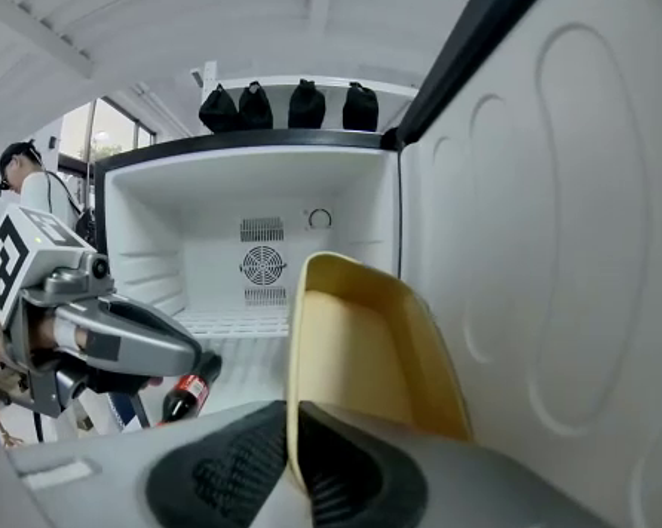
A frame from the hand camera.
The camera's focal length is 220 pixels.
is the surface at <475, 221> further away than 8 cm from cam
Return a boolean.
true

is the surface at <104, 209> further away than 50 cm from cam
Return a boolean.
false

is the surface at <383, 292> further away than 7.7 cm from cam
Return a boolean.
true

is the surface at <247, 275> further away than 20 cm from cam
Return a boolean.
true

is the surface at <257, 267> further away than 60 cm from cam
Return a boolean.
false

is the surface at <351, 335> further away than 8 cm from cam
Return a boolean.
true

